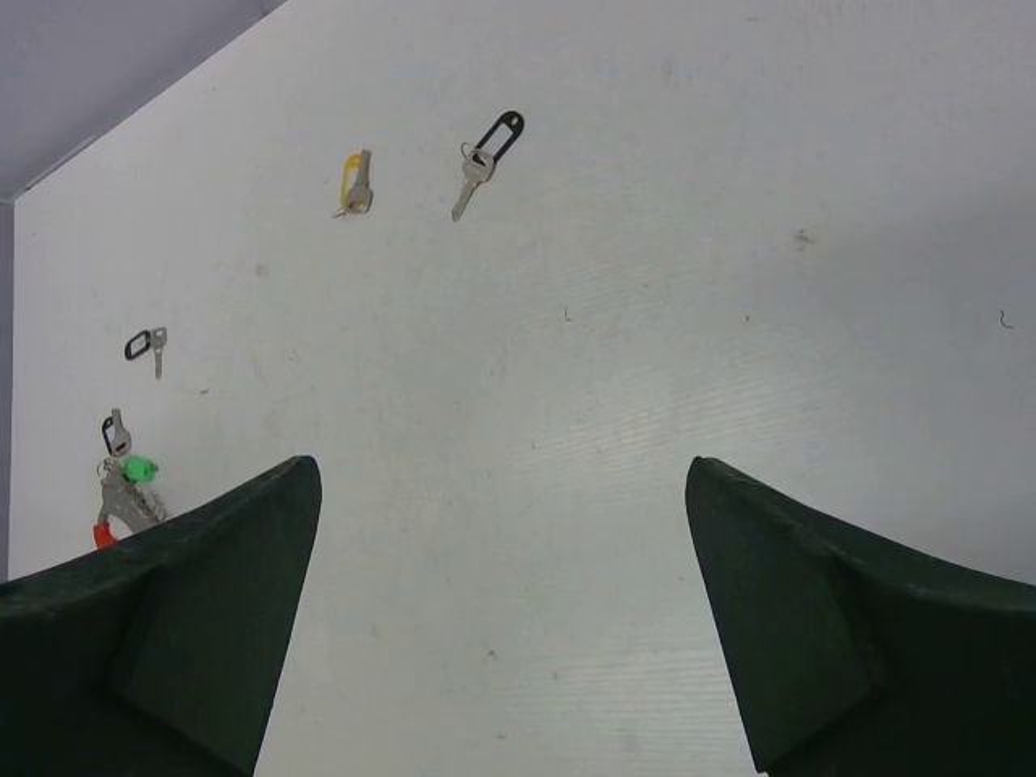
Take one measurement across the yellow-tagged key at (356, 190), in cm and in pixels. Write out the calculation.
Actual size: about 5.4 cm
Opposite edges: (352, 213), (364, 149)
Size in the image = sqrt((364 - 352)^2 + (213 - 149)^2) = 65 px
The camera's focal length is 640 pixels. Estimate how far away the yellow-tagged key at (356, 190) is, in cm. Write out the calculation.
Depth = focal length * actual size / size in the image = 640 * 5.4 / 65 = 53.2 cm
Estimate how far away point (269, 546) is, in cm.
11.6
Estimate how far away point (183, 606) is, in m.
0.085
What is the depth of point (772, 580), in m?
0.100
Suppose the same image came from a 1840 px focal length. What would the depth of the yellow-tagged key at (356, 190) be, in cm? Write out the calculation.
Depth = focal length * actual size / size in the image = 1840 * 5.4 / 65 = 152.9 cm
